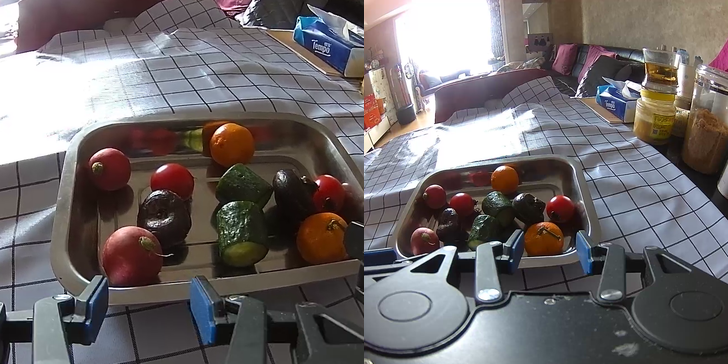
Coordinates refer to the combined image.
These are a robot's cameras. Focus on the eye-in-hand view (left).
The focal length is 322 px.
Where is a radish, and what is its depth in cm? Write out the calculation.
Pixel: (132, 257)
Opposite edges: (100, 256), (163, 256)
Span in the image = 163 − 100 = 63 px
Actual span ≈ 3.8 cm
Depth = focal length × actual span ÷ span in the image = 322 × 3.8 ÷ 63 = 19.4 cm
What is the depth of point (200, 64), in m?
0.408
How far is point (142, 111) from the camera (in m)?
0.327
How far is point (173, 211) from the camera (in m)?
0.220
